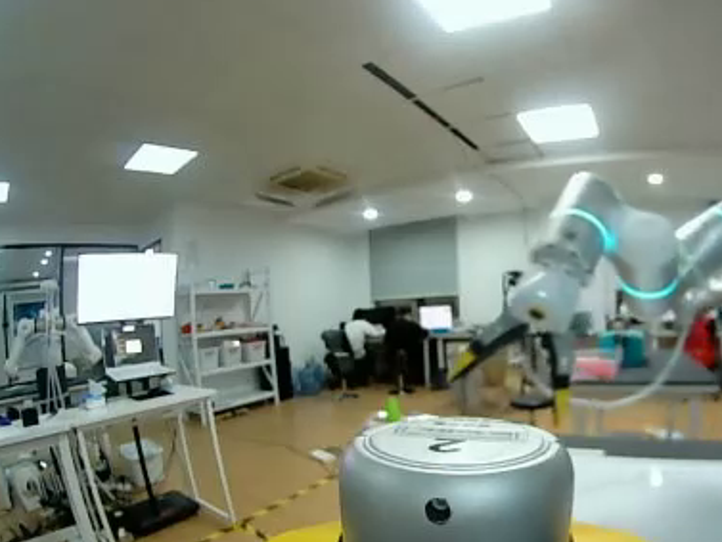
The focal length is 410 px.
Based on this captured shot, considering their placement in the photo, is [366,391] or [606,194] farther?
[366,391]

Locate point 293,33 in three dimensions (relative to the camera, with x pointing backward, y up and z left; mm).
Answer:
(-2063, 1385, 469)

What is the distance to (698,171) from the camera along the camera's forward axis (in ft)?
10.09

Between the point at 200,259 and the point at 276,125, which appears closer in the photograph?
the point at 276,125

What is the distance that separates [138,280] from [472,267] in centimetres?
411.5

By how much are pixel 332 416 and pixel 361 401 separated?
73.1 cm

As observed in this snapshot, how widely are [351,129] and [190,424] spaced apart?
3.31m

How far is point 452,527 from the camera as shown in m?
0.06

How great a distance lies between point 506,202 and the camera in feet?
15.96

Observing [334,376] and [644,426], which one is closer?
[644,426]

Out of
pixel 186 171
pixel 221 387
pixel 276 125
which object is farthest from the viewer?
pixel 221 387

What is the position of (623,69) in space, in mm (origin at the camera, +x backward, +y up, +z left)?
(-2069, 1463, -1591)

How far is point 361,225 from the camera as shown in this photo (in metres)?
5.88

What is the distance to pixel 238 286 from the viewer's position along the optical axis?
493.7cm

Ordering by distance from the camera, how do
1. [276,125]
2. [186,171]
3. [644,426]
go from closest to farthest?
[644,426]
[276,125]
[186,171]

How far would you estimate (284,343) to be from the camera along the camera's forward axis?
5.29m

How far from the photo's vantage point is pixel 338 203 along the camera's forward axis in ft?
16.99

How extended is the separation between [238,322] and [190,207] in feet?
5.19

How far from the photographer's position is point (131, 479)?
7.403 feet

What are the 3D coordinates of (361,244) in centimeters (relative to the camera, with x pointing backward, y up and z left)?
(-630.2, 41.4, 0.8)

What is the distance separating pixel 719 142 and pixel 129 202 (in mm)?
6274

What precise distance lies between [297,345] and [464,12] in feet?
15.04

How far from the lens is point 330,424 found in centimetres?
375.4
